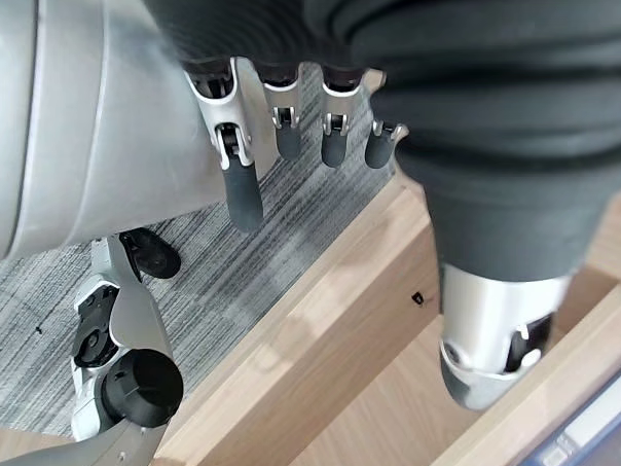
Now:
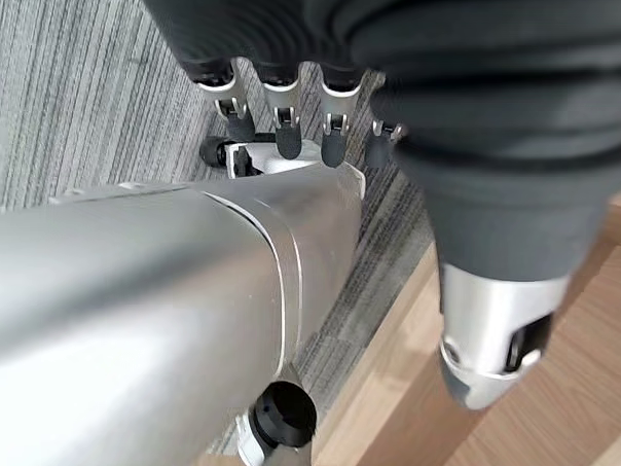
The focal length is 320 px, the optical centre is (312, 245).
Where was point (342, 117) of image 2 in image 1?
on the gripper
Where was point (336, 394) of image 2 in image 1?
[204, 377]
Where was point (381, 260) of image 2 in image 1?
[289, 242]
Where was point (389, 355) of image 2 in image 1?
[272, 340]
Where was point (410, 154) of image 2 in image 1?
on the gripper
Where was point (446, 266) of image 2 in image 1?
on the gripper
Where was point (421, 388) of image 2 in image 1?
[293, 378]
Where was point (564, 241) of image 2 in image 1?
on the gripper
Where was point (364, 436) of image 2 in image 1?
[223, 423]
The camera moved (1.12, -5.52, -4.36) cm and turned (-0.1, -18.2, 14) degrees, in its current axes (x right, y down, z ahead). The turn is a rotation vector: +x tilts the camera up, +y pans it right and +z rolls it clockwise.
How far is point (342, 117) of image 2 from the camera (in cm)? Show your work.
Same point in image 1: it moves with the camera, so can't triangulate
Estimated depth ≈ 15.2 cm
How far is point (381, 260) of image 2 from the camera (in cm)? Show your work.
Same point in image 1: (289, 242)
Lens distortion: small
Corrected for the turn = (289, 242) rotated by (0.1, 18.2, -14) degrees = (391, 234)
Disparity in y = 234 − 260 = -26 px
Pixels from centre = 234 − 245 = -11 px
Depth = (focal length × move down − pixels from centre × move ahead) ÷ disparity = (320 × (-5.52) − (-11) × (-4.36)) ÷ (-26) = (-1766.4 − 47.96) ÷ (-26) = -1814.36 ÷ (-26) = 69.8 cm
